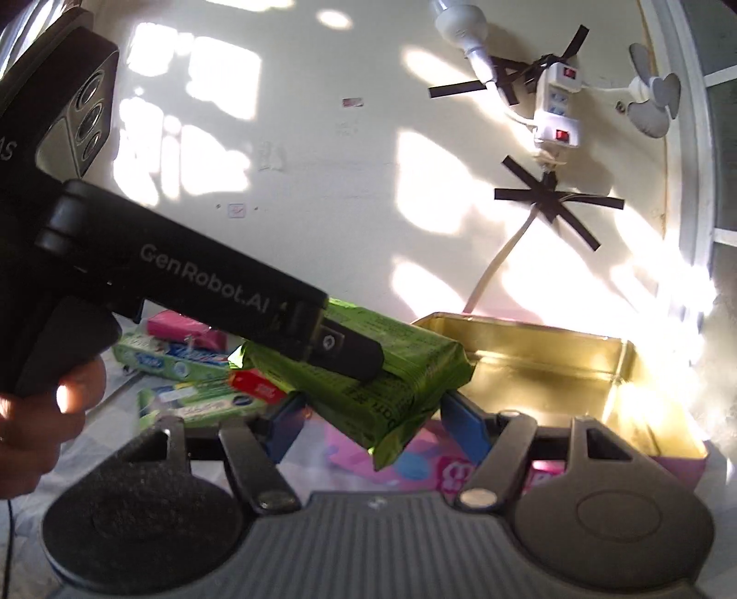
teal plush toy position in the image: not found
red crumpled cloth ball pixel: not in frame
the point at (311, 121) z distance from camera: 0.464 metres
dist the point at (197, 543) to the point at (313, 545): 0.019 metres
